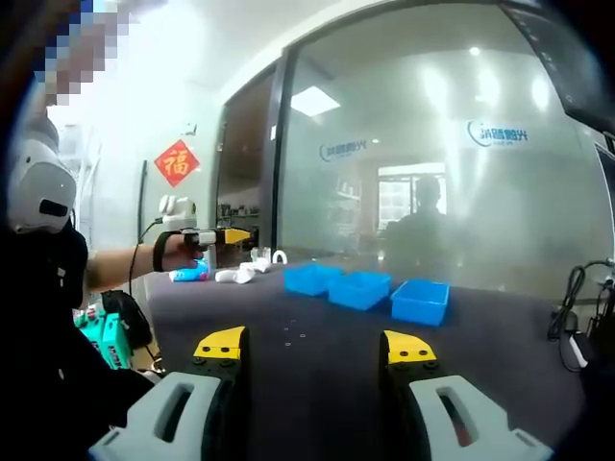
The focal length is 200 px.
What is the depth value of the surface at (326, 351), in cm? It's 27.5 centimeters away.
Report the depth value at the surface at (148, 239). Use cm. Maybe 128.8 centimeters.
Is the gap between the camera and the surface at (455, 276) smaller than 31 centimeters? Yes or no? no
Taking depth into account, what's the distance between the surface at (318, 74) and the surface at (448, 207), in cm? That's roughly 97.4 centimeters.
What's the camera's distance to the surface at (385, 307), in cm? Estimated at 45.0 centimeters.
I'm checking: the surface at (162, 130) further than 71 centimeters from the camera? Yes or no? yes
